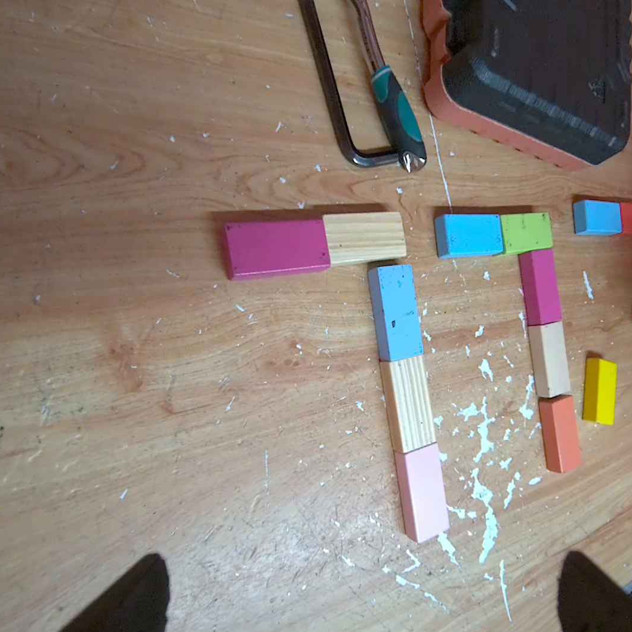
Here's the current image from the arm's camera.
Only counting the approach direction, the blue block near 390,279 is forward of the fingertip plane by 200mm.
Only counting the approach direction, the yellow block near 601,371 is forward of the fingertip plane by 269mm.
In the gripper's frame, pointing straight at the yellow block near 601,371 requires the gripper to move down.
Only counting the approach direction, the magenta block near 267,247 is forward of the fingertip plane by 169mm.
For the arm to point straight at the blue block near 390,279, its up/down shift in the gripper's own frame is 3mm up.
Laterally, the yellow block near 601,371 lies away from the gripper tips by 229mm right.
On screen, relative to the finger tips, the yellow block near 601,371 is higher.
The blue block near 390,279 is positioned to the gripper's right.
